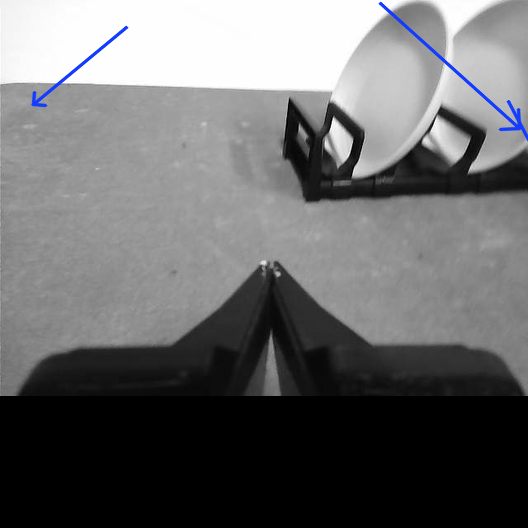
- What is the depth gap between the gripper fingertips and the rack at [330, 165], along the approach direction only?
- 29.8 cm
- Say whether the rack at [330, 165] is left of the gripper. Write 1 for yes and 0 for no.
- 0
